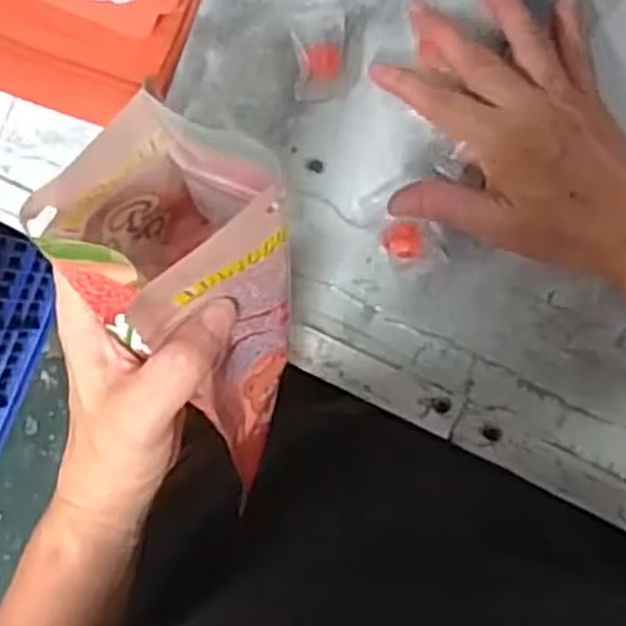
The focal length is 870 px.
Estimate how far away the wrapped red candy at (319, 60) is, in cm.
52.5
